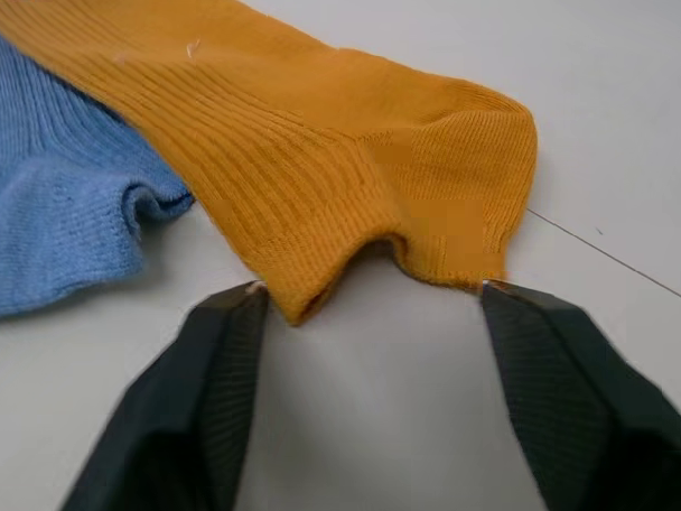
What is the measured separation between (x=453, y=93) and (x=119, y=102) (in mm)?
106

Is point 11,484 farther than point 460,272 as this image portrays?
No

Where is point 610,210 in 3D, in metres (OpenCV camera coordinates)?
(0.081, -0.014, 0.130)

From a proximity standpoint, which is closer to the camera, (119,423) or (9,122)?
(119,423)

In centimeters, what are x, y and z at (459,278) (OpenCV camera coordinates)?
(3.0, 0.6, 11.2)

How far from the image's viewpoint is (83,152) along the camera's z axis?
12.4cm

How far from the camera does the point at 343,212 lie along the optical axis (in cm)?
11.1

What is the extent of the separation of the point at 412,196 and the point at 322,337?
4.9 cm

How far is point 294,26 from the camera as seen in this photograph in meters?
0.17

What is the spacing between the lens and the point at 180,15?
168 millimetres

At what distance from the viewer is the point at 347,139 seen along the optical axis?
0.12 m

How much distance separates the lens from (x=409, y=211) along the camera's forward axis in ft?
0.39

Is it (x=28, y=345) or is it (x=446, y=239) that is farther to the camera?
(x=446, y=239)

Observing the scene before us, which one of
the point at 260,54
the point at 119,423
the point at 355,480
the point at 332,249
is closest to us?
the point at 119,423

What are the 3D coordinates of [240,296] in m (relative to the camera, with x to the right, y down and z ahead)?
(-0.022, 0.009, 0.096)

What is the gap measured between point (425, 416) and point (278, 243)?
0.05 metres

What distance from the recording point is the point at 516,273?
118mm

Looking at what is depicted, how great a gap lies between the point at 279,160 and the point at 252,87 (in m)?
0.04

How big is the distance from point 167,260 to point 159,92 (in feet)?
0.20

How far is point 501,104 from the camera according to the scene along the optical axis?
0.14 meters

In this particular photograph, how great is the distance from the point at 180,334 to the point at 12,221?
58mm

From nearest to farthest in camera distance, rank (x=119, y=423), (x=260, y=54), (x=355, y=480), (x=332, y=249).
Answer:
(x=119, y=423) → (x=355, y=480) → (x=332, y=249) → (x=260, y=54)

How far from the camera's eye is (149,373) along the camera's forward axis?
6.8 cm
